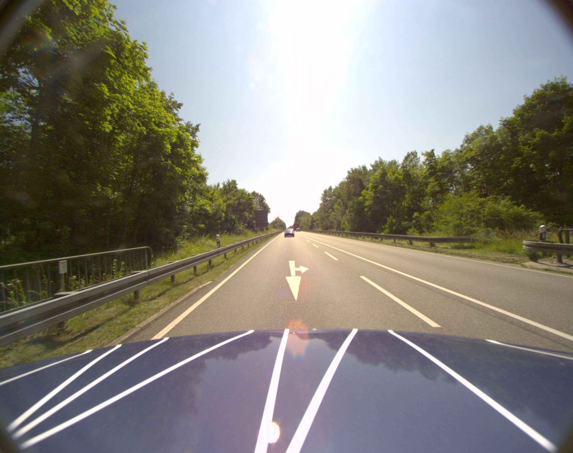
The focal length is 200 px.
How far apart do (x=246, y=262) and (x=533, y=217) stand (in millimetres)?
17424

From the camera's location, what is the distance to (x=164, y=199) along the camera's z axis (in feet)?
35.5

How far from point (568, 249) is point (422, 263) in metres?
4.31

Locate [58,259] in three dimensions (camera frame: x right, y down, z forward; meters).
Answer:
(-7.59, 1.02, 6.64)

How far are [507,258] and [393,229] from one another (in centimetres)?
1382

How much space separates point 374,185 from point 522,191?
538 inches

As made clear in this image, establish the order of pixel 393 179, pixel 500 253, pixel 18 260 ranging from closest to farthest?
pixel 18 260
pixel 500 253
pixel 393 179

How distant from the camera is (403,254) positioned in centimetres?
1131

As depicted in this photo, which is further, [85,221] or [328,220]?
[328,220]

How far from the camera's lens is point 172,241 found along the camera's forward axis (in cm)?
1192

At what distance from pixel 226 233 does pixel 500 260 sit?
23816mm

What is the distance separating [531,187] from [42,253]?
29.2 m

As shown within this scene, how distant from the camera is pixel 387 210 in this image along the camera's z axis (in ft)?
93.0

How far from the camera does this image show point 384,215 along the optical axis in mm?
25362

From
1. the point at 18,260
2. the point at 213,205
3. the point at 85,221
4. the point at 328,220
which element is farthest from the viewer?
the point at 328,220

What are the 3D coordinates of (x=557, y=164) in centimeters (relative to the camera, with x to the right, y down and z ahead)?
(1814, -428, 1354)

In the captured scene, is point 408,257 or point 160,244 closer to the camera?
point 408,257

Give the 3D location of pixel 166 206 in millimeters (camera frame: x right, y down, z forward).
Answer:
(-6292, -1143, 10425)

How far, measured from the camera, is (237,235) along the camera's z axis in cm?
2703

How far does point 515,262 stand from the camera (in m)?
7.46

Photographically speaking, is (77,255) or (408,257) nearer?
(77,255)

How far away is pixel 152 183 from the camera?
32.5ft

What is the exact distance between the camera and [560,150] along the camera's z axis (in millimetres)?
13633
